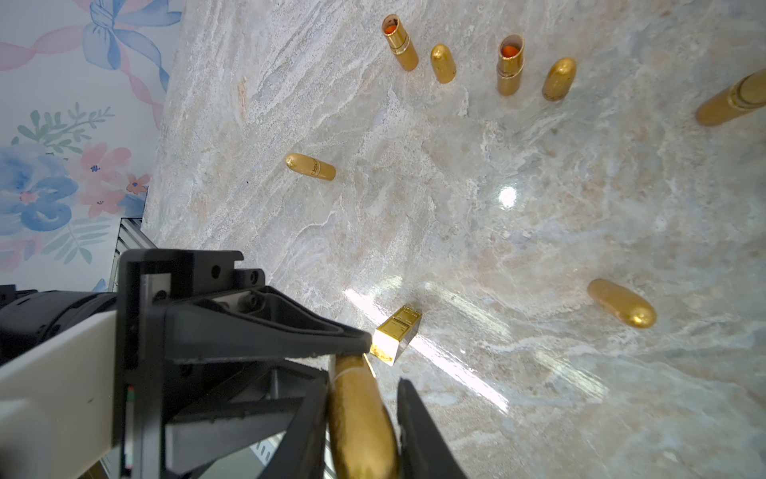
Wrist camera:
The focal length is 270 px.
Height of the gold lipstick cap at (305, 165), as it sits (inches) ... 3
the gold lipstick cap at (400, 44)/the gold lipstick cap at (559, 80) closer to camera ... gold lipstick cap at (559, 80)
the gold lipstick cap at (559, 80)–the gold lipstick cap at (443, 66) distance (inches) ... 4
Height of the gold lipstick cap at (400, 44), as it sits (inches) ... 2
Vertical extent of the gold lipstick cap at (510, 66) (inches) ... 2
